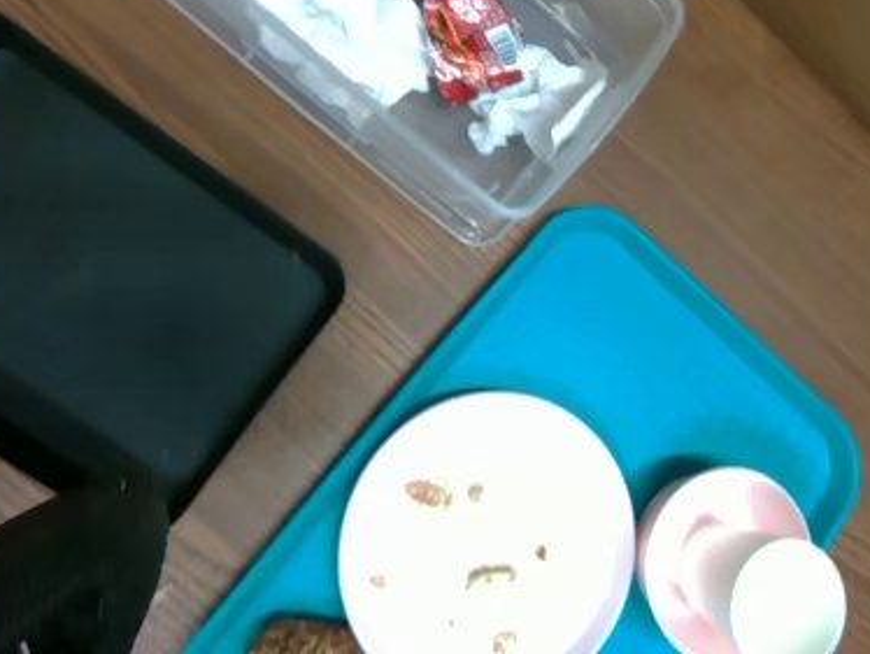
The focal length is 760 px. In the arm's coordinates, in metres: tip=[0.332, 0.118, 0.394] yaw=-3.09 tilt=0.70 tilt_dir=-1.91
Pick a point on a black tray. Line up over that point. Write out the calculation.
Black tray: pixel (38, 268)
Where the gripper would land: (327, 400)
Gap right in the image ≈ -0.166 m
Gap up in the image ≈ 0.074 m
Image right, in the arm's axes = (cos(yaw), sin(yaw)) = (cos(-3.09), sin(-3.09)) = (-0.999, -0.052)
Image up, in the arm's axes = (-sin(yaw), cos(yaw)) = (0.052, -0.999)
Move = gap right · image right + gap up · image up = -0.166 · (-0.999, -0.052) + 0.074 · (0.052, -0.999) = (0.170, -0.065) m
Target = tip + move = (0.332, 0.118) + (0.170, -0.065) = (0.502, 0.053) m
Distance to move = √(0.170² + (-0.065)²) = 0.182 m
Already lined up (within 0.02 m)? 0.182 ≥ 0.02, so no
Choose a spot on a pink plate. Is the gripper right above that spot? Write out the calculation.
Pink plate: pixel (729, 499)
Where the gripper would land: (327, 400)
Gap right in the image ≈ 0.254 m
Gap up in the image ≈ -0.061 m
Image right, in the arm's axes = (cos(yaw), sin(yaw)) = (cos(-3.09), sin(-3.09)) = (-0.999, -0.052)
Image up, in the arm's axes = (-sin(yaw), cos(yaw)) = (0.052, -0.999)
Move = gap right · image right + gap up · image up = 0.254 · (-0.999, -0.052) + (-0.061) · (0.052, -0.999) = (-0.257, 0.048) m
Target = tip + move = (0.332, 0.118) + (-0.257, 0.048) = (0.075, 0.166) m
Distance to move = √((-0.257)² + 0.048²) = 0.261 m
Lined up (within 0.02 m)? 0.261 ≥ 0.02, so no
